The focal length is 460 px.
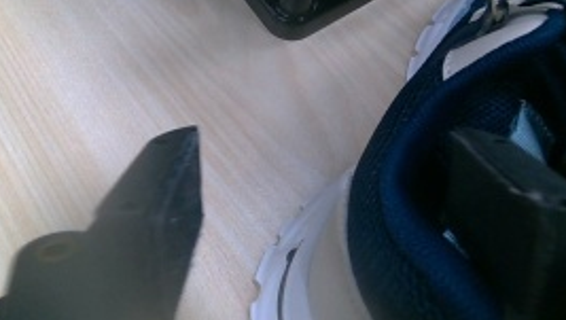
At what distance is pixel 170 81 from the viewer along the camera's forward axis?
19.2cm

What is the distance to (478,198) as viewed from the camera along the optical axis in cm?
8.6

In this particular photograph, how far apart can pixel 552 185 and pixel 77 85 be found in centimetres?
17.5

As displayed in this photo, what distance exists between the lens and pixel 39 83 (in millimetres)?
187

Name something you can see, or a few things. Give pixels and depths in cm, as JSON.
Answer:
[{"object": "navy collar", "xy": [408, 229], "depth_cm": 9.7}]

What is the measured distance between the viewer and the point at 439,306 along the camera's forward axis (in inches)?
3.30

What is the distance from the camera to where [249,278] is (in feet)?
0.557

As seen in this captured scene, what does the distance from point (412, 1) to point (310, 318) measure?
0.150 metres

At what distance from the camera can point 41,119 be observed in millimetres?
182

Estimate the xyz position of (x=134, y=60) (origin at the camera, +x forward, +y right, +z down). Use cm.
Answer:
(19.4, -6.3, -4.3)

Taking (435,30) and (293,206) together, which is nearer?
(293,206)

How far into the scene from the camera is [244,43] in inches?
7.91

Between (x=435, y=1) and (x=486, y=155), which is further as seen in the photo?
(x=435, y=1)

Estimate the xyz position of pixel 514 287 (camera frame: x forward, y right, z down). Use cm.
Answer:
(7.6, 3.8, 2.1)

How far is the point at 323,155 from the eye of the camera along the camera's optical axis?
0.188 metres

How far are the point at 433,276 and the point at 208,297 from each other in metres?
0.100

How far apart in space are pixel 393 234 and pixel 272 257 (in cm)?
8.2
